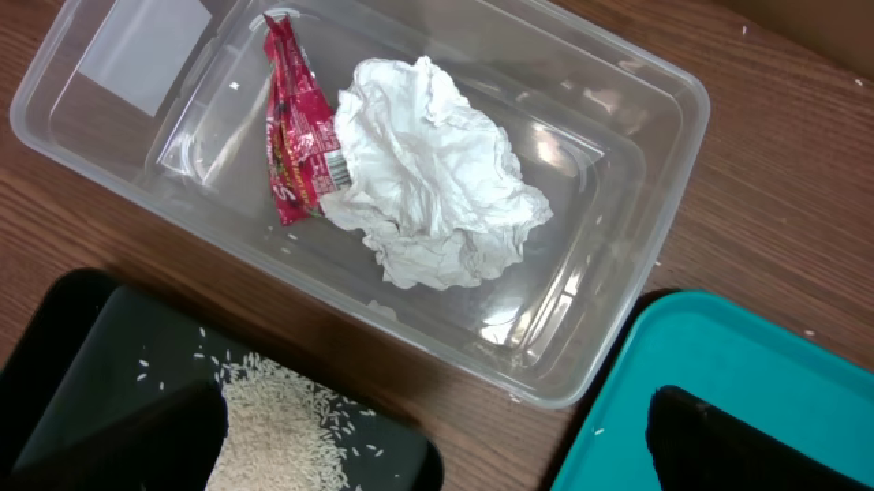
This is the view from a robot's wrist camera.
Prompt: Does nudging the red wrapper on its left side, as the camera sees it, move it closer or farther, relative to the white tissue?
Response: closer

Prompt: To give the red wrapper more sideways clearance from the white tissue, which way should the red wrapper be slid in the image, right or left?
Response: left

